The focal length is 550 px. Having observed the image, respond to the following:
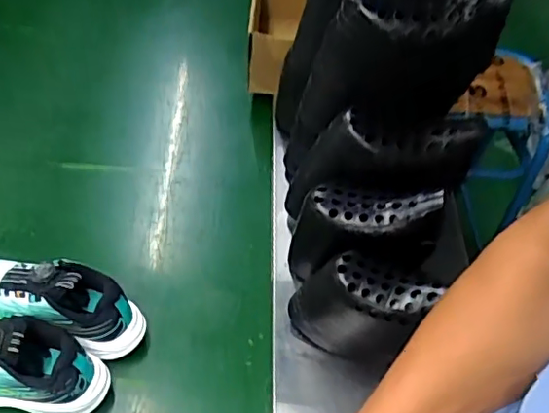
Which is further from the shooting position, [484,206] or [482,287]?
[484,206]

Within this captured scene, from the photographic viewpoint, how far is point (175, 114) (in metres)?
0.88

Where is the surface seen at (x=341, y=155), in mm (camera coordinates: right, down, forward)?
(64, -49, 606)

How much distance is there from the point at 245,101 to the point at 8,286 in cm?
51.2

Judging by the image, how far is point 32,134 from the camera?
0.83m

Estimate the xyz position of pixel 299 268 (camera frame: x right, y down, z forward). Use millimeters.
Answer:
(26, 75, 661)

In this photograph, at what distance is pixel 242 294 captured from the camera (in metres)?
0.68

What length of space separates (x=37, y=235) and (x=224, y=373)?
0.32 metres

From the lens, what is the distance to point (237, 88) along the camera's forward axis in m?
0.97

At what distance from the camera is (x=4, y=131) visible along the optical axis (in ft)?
2.73

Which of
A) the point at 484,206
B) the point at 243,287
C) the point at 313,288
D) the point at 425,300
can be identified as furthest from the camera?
the point at 484,206

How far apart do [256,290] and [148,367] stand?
0.550 feet

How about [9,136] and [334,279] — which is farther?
[9,136]

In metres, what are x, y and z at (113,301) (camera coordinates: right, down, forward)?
(-0.168, 0.098, 0.550)

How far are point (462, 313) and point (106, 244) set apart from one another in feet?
1.59

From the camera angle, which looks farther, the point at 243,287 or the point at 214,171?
the point at 214,171

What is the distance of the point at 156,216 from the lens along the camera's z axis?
75.0 cm

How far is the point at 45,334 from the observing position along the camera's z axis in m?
0.52

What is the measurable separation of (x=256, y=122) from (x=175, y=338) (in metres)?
0.39

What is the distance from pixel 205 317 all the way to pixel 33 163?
370mm

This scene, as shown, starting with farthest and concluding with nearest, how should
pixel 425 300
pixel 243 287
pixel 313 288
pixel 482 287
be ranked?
pixel 243 287 → pixel 313 288 → pixel 425 300 → pixel 482 287

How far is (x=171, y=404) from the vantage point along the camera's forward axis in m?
0.57

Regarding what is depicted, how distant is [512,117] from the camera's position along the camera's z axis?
1.17 metres
